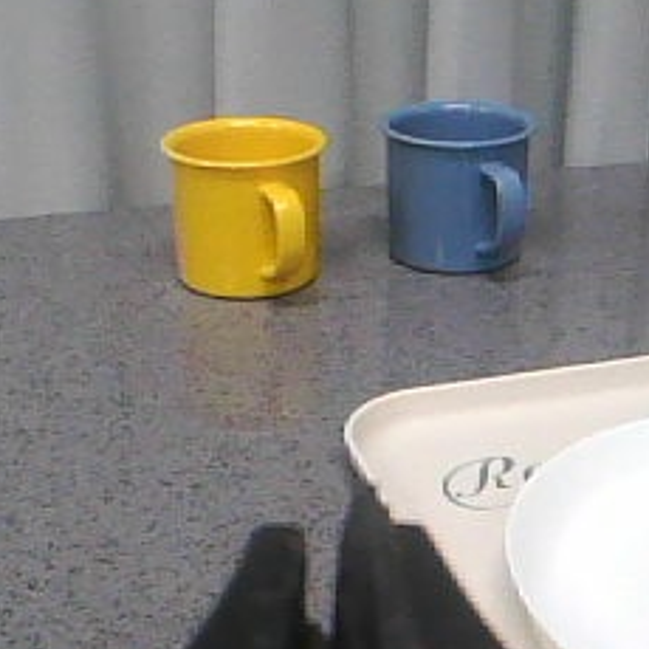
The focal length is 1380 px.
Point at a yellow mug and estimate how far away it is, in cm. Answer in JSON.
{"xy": [246, 170], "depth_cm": 61.6}
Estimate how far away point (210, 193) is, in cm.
62.9
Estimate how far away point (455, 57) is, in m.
0.790
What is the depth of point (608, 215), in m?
0.757
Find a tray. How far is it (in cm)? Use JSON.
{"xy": [447, 452], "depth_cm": 50.3}
